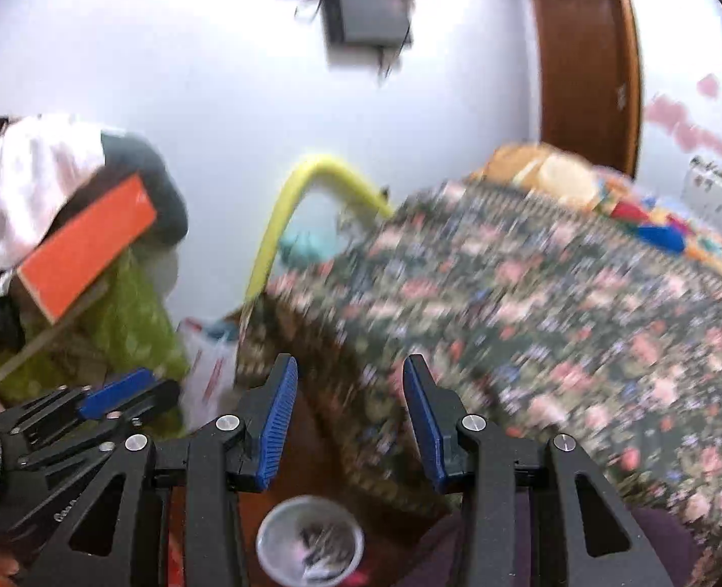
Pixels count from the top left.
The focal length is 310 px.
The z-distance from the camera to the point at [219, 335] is 39.1 inches.
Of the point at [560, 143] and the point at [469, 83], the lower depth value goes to the point at [469, 83].
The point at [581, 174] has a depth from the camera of 25.3 inches.
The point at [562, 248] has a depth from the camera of 20.6 inches.
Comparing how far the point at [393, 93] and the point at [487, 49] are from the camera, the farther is the point at [487, 49].
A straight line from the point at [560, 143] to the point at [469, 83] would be 52.4 inches long.
